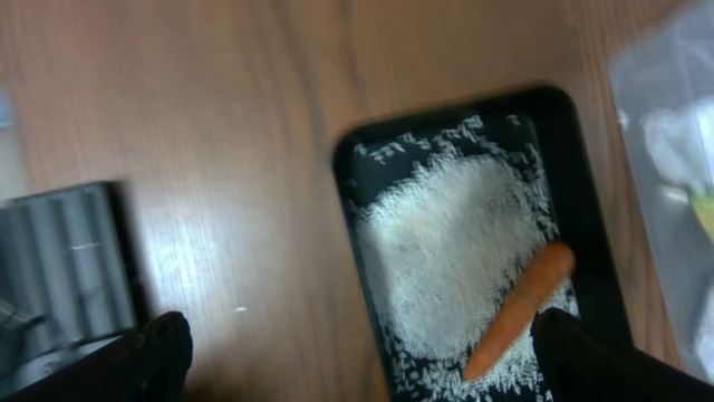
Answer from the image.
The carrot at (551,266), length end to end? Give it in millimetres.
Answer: 126 millimetres
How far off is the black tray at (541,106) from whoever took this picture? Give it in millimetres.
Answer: 287 millimetres
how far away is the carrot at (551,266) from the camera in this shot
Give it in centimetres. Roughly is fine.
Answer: 28 centimetres
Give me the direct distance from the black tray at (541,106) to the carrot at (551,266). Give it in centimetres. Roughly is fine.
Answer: 13 centimetres
